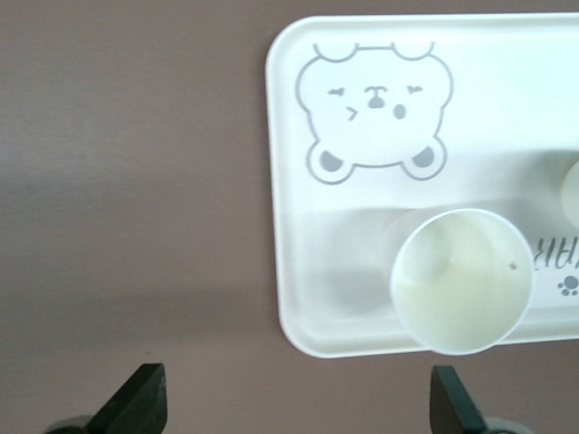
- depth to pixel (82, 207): 0.30 metres.
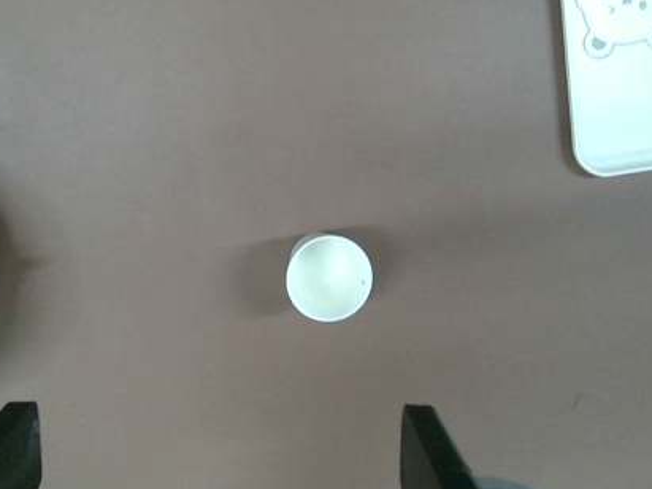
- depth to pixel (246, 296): 0.63 metres.
